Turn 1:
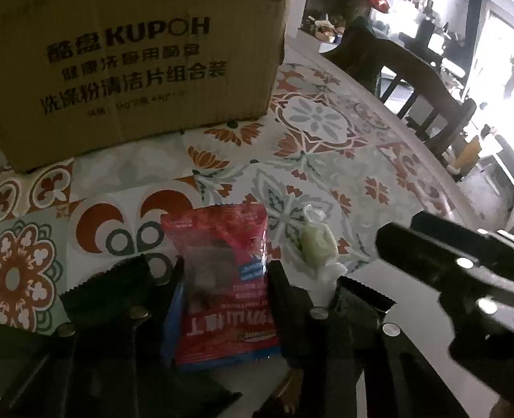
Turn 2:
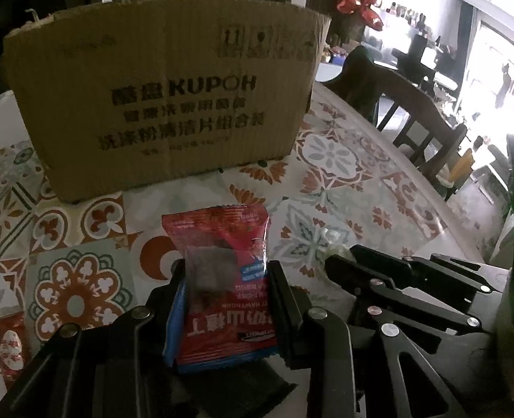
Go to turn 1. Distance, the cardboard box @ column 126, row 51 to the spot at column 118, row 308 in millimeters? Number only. 144
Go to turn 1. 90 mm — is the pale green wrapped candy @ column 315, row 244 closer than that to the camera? no
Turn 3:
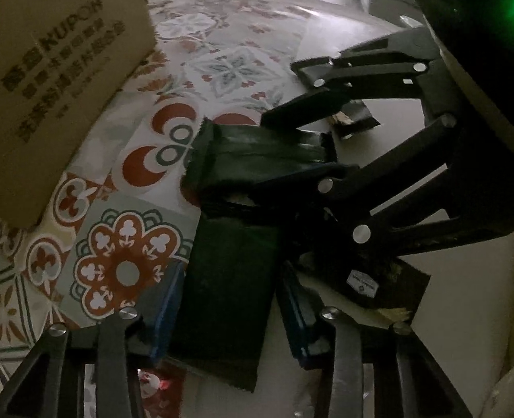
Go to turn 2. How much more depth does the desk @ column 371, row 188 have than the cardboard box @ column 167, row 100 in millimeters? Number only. 111
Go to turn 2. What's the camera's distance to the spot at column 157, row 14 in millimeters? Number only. 98
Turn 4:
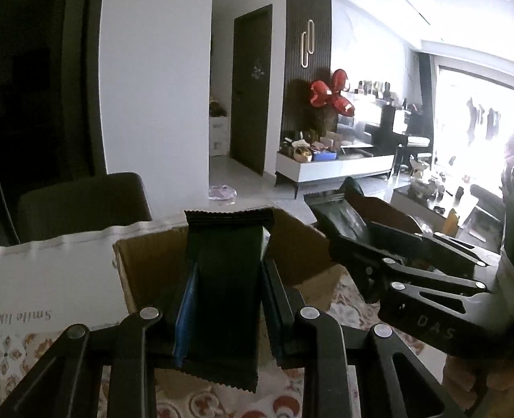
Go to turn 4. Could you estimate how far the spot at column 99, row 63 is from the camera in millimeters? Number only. 856
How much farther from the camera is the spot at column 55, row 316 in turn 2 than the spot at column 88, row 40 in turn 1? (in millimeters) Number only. 21
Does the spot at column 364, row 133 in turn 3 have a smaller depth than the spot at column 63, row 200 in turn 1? no
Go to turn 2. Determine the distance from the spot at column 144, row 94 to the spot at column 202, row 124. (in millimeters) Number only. 52
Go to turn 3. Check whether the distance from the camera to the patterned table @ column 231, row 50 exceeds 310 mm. no
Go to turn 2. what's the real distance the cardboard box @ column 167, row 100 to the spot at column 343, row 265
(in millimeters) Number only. 159
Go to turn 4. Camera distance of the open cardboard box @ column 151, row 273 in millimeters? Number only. 292
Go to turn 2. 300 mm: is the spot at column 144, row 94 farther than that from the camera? no
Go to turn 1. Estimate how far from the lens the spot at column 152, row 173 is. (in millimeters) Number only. 159
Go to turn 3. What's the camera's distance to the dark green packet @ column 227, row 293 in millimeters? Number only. 110
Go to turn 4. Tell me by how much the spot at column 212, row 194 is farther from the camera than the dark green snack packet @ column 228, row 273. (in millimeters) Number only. 1742
